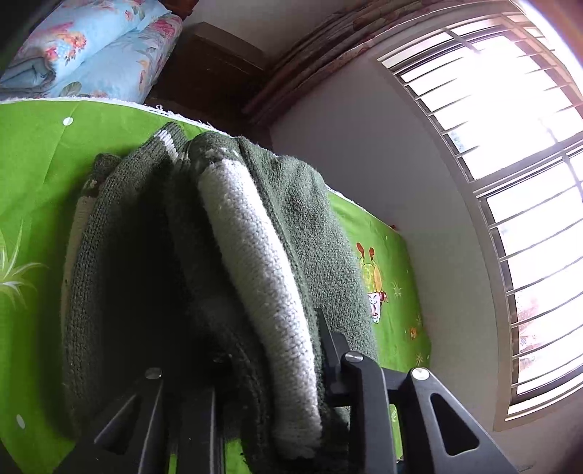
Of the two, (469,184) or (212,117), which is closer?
(469,184)

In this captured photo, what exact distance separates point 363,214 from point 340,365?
411 mm

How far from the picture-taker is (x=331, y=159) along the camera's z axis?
0.93m

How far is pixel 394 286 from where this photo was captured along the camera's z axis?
0.46 meters

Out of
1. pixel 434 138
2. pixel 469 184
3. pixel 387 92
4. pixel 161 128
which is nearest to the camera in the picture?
pixel 161 128

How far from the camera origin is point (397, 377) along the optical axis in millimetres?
69

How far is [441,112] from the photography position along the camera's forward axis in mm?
593

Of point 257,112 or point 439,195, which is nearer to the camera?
point 439,195

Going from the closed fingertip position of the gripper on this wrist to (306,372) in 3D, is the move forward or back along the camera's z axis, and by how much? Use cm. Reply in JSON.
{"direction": "back", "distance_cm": 5.9}

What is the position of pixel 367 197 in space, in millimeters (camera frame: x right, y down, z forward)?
(307, -218, 792)

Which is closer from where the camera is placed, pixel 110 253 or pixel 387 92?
pixel 110 253

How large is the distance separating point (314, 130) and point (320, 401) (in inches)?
45.83

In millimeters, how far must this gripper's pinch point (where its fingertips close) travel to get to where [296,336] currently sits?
57

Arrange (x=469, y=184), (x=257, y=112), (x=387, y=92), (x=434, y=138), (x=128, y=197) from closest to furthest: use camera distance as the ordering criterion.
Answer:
(x=128, y=197) < (x=469, y=184) < (x=434, y=138) < (x=387, y=92) < (x=257, y=112)

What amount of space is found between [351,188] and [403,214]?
24.5cm

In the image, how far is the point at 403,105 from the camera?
666 millimetres

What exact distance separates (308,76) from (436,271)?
43.37 inches

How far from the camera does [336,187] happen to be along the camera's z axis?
0.90 m

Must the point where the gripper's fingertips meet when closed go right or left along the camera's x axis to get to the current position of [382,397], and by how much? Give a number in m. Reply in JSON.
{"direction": "right", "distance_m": 0.030}

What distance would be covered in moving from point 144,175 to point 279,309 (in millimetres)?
120

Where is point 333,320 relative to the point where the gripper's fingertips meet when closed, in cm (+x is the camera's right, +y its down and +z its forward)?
(3.0, 0.6, 0.3)

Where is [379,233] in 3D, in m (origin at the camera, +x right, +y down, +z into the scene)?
(0.213, -0.050, 0.486)

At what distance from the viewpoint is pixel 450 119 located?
0.57 m

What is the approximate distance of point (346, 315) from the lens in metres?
0.14

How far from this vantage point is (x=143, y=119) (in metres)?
0.16

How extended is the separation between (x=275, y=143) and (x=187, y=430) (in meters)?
1.37

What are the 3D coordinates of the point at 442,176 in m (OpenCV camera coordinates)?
(0.517, -0.261, 0.581)
